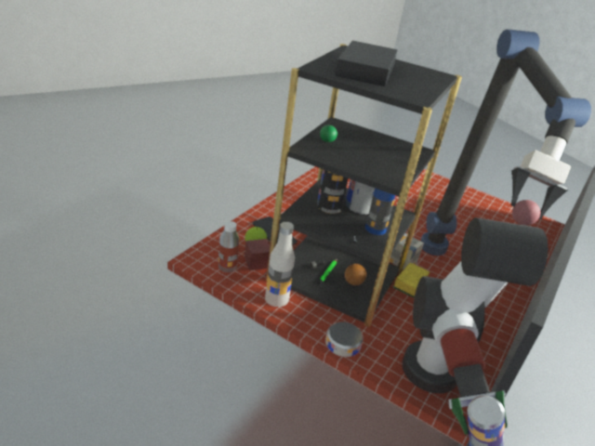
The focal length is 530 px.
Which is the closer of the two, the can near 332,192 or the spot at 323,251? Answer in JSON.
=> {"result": "can near 332,192"}
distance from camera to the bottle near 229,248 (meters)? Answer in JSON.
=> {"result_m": 1.38}
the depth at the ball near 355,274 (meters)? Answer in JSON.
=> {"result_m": 1.39}
